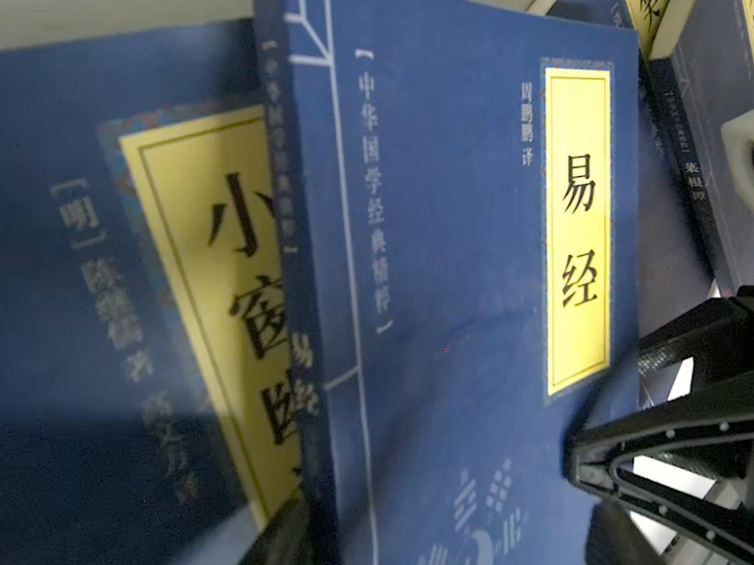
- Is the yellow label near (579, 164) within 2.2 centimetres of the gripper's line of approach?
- No
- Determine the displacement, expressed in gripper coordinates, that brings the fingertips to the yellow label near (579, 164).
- 4.0 centimetres to the right; 3.4 centimetres up; 8.3 centimetres forward
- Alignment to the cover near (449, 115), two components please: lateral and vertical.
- 0.1 centimetres to the right; 5.6 centimetres up
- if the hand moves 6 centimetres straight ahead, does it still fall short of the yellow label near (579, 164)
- Yes
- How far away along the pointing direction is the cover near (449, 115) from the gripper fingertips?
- 5.2 centimetres
